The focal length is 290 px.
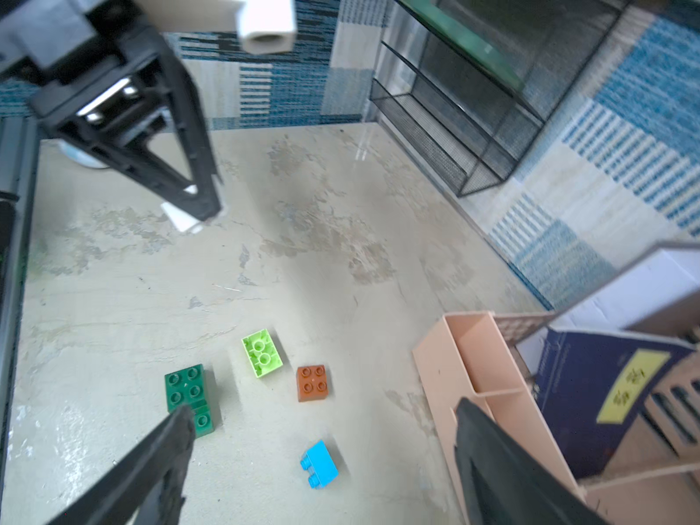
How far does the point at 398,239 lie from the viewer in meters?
0.546

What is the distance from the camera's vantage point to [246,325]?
0.370 metres

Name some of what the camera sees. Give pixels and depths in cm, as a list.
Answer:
- light blue brick (320, 464): 27.9 cm

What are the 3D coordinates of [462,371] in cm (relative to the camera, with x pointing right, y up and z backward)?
(11.2, -10.3, -31.3)

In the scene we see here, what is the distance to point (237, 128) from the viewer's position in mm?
677

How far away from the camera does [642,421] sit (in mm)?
451

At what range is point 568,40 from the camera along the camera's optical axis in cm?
45.4

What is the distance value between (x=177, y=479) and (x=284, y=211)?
0.453 metres

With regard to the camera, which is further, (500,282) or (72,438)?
(500,282)

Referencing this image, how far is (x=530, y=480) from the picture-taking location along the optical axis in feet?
0.228

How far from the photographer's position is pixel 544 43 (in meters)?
0.482

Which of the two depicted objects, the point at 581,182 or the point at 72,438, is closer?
the point at 72,438

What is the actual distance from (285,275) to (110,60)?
322 millimetres

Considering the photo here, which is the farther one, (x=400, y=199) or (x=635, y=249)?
(x=400, y=199)

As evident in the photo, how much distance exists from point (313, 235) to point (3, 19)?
15.63 inches

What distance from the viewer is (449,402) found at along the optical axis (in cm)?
33.5

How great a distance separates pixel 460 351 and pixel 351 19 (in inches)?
25.92

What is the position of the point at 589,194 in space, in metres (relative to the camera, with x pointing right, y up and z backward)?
(0.364, 0.097, -0.485)
